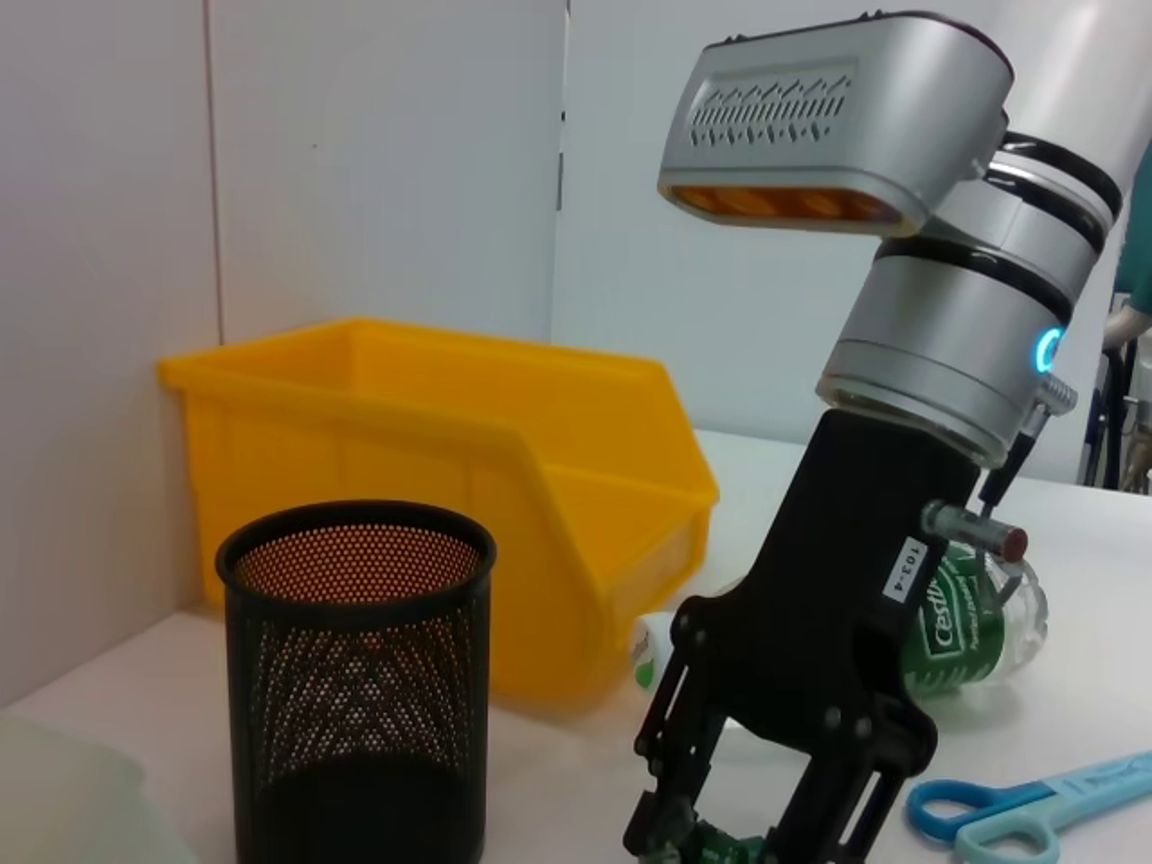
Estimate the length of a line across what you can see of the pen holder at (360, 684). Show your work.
Actual size ≈ 7.6 cm
Edges: (229, 682), (488, 682)
Size in pixels = 488 − 229 = 259 px
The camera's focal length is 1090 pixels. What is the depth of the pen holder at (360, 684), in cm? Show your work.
Depth = focal length × actual size ÷ size in pixels = 1090 × 7.6 ÷ 259 = 32.0 cm
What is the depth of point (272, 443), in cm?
46.3
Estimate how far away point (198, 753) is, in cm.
40.6
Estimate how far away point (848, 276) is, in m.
0.794
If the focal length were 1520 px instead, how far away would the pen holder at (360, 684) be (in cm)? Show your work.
Depth = focal length × actual size ÷ size in pixels = 1520 × 7.6 ÷ 259 = 44.6 cm
